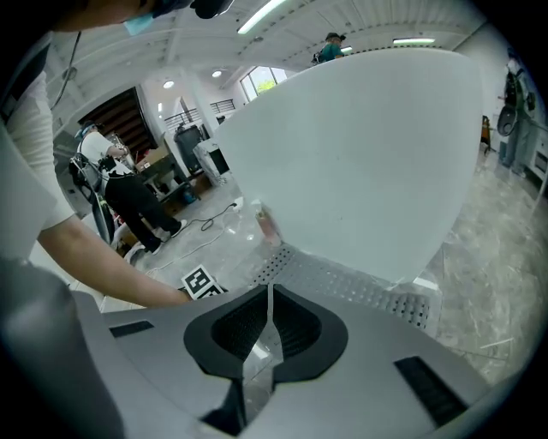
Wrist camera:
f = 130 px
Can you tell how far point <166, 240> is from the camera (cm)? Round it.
126 cm.
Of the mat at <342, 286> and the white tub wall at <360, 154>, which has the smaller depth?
The white tub wall.
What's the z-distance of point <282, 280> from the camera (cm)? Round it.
48 cm.
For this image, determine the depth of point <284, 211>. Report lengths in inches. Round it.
18 in.
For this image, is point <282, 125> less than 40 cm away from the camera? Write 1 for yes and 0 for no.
1
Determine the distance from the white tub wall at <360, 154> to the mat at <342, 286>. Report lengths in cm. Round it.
40 cm.
